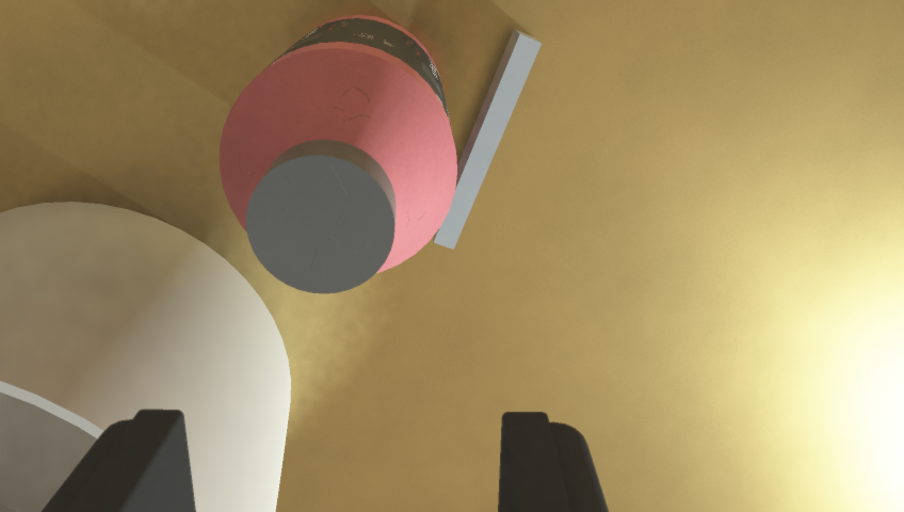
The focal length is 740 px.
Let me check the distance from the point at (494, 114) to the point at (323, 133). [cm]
11.4
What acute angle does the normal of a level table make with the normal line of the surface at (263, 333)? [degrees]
86
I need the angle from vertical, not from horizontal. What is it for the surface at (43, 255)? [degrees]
4
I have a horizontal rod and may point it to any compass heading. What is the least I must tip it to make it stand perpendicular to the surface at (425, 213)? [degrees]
32
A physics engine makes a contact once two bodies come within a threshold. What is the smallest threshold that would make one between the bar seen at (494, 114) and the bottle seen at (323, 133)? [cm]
1.3
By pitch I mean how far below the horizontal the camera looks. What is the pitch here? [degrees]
67
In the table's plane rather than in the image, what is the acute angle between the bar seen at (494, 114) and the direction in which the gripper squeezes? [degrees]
69
